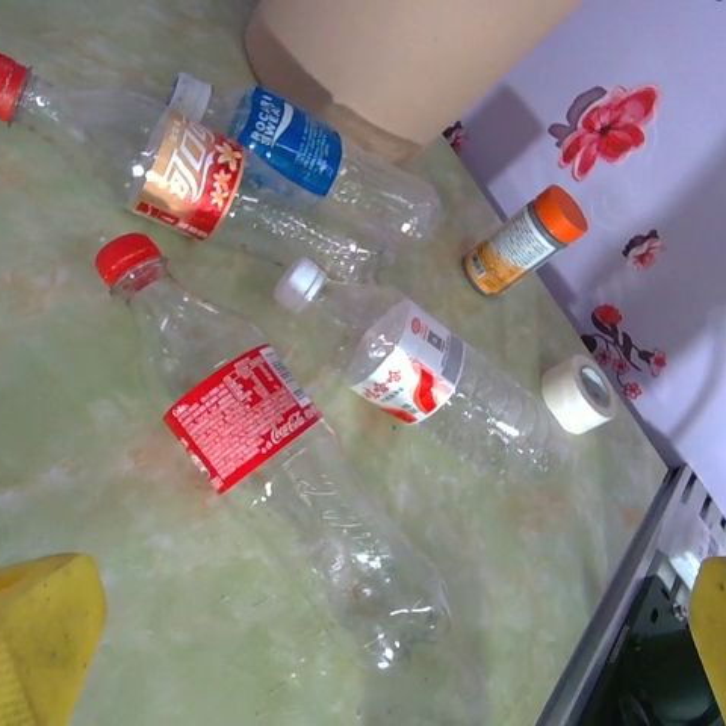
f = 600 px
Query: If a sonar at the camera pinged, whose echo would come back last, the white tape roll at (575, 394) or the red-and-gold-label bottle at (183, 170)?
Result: The white tape roll.
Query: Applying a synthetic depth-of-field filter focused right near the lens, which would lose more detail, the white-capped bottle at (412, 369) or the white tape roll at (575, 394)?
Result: The white tape roll.
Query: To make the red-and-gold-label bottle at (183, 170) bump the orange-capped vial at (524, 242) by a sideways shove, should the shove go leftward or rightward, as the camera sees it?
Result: Rightward.
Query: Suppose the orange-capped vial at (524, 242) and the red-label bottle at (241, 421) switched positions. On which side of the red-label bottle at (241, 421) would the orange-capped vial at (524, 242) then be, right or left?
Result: Left.
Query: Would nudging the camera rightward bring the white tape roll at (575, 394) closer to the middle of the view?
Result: Yes.
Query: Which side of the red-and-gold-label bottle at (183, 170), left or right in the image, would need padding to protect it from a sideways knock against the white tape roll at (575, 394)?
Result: Right.
